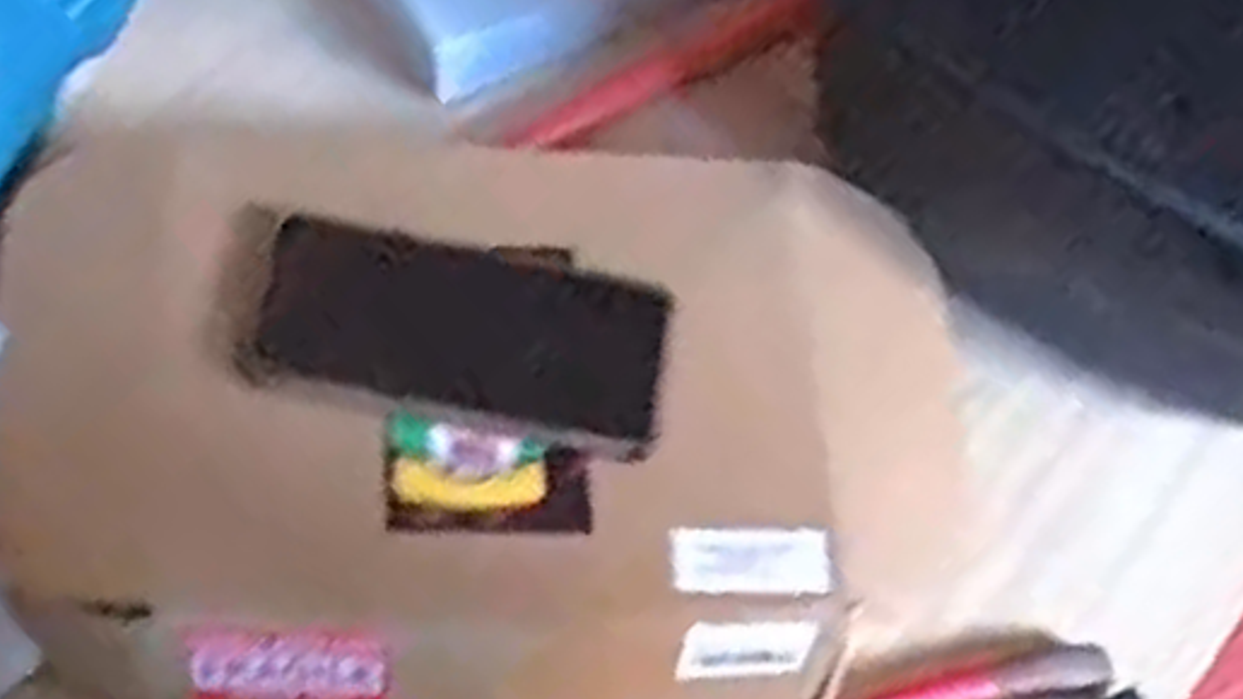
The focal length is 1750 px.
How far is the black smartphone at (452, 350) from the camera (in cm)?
67.6
